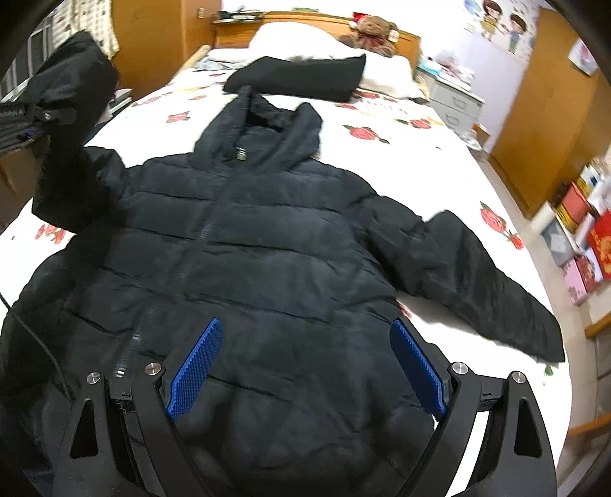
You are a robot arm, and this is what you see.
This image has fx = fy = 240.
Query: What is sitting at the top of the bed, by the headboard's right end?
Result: It is a brown teddy bear.
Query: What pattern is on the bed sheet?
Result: red roses with green leaves
Query: How far away does the point at [301, 77] sit from the point where this was shot (m)? Tell me briefly.
Result: Close to 0.677 m.
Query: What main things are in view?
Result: black puffer jacket, bed, pillows, teddy bear, nightstand, wooden wardrobes, gripper fingers
